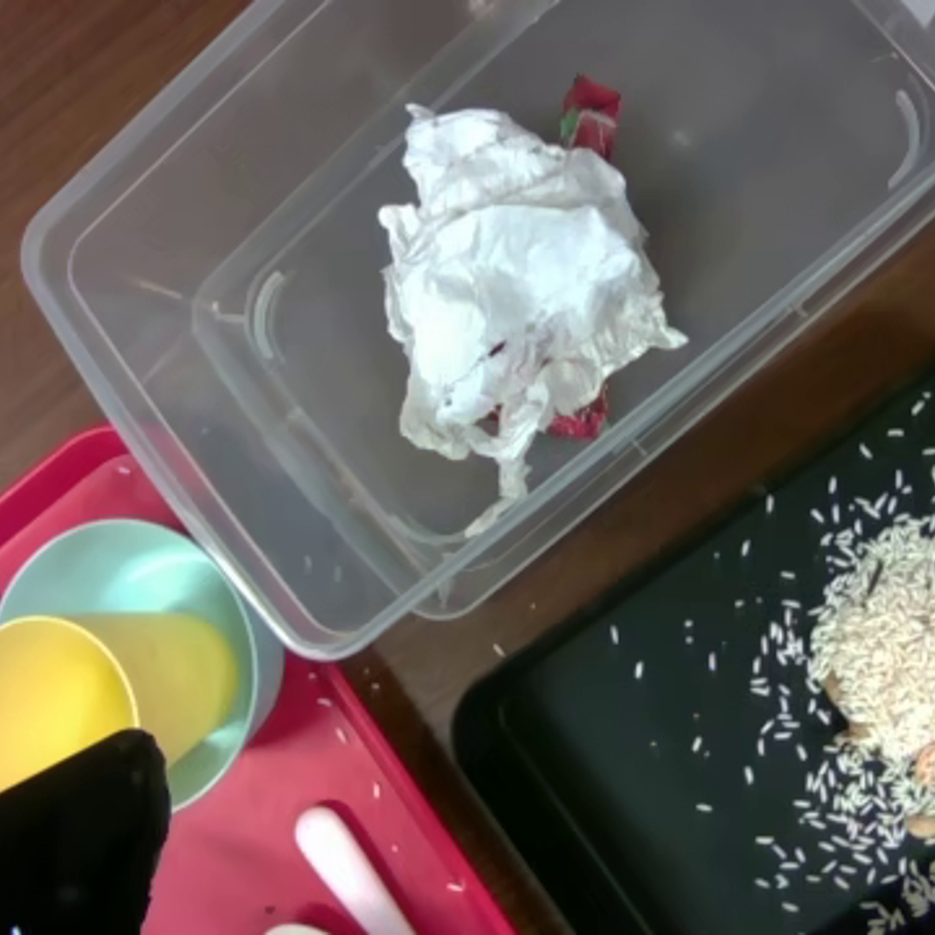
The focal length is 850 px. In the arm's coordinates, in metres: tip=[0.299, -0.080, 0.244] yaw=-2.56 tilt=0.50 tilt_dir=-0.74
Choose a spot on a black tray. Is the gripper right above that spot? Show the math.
Black tray: pixel (590, 777)
Spot straight below the gripper: (654, 582)
Gap right in the image ≈ -0.026 m
Gap up in the image ≈ -0.082 m
Image right, in the arm's axes = (cos(yaw), sin(yaw)) = (cos(-2.56), sin(-2.56)) = (-0.836, -0.549)
Image up, in the arm's axes = (-sin(yaw), cos(yaw)) = (0.549, -0.836)
Move = gap right * image right + gap up * image up = -0.026 * (-0.836, -0.549) + (-0.082) * (0.549, -0.836) = (-0.023, 0.083) m
Target = tip + move = (0.299, -0.080) + (-0.023, 0.083) = (0.276, 0.003) m
Length of the move = sqrt((-0.023)^2 + 0.083^2) = 0.086 m
Lined up (within 0.02 m)? 0.086 >= 0.02, so no
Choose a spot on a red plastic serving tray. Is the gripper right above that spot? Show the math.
Red plastic serving tray: pixel (240, 884)
Spot straight below the gripper: (654, 582)
Gap right in the image ≈ -0.182 m
Gap up in the image ≈ -0.137 m
Image right, in the arm's axes = (cos(yaw), sin(yaw)) = (cos(-2.56), sin(-2.56)) = (-0.836, -0.549)
Image up, in the arm's axes = (-sin(yaw), cos(yaw)) = (0.549, -0.836)
Move = gap right * image right + gap up * image up = -0.182 * (-0.836, -0.549) + (-0.137) * (0.549, -0.836) = (0.077, 0.214) m
Target = tip + move = (0.299, -0.080) + (0.077, 0.214) = (0.376, 0.134) m
Length of the move = sqrt(0.077^2 + 0.214^2) = 0.227 m
Lined up (within 0.02 m)? 0.227 >= 0.02, so no
